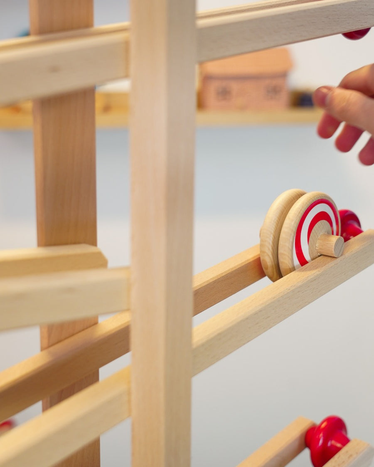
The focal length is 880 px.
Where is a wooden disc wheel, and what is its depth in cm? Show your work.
Pixel: (275, 231)
Edge pixels: (265, 273), (287, 190)
Span in pixels = √((287 - 265)² + (273 - 190)²) = 86 px
Physical span ≈ 6.3 cm
Distance = focal length · physical span / span in pixels = 880 · 6.3 / 86 = 64.5 cm
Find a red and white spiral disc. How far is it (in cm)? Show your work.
Pixel: (306, 230)
Edge pixels: (281, 271), (326, 195)
Span in pixels = √((326 - 281)² + (271 - 195)²) = 88 px
Physical span ≈ 6.4 cm
Distance = focal length · physical span / span in pixels = 880 · 6.4 / 88 = 64.0 cm
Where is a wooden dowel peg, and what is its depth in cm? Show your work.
Pixel: (330, 245)
Edge pixels: (317, 243), (343, 247)
Span in pixels = √((343 - 317)² + (247 - 243)²) = 26 px
Physical span ≈ 1.9 cm
Distance = focal length · physical span / span in pixels = 880 · 1.9 / 26 = 64.3 cm
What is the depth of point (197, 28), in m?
0.48
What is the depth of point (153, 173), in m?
0.47
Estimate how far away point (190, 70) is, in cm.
47.5
